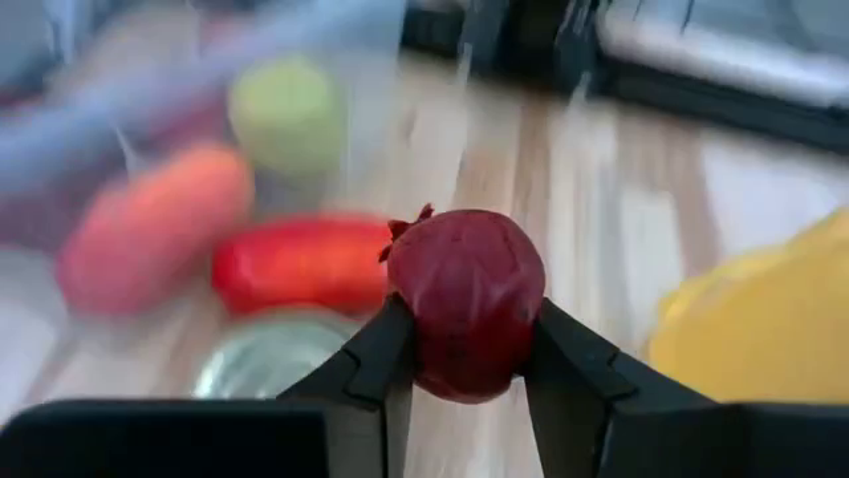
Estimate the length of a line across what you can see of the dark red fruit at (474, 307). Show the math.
Real span ≈ 4.4 cm
Endpoints: (448, 211), (498, 393)
Span in the image = √((498 − 448)² + (393 − 211)²) = 189 px
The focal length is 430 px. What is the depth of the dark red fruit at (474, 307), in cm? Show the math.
Depth = focal length × real span / span in the image = 430 × 4.4 / 189 = 10.0 cm
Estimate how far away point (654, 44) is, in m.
0.467
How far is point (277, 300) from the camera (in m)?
0.215
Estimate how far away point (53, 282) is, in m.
0.246
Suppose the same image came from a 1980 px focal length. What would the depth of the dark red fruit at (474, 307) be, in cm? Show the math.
Depth = focal length × real span / span in the image = 1980 × 4.4 / 189 = 46.1 cm
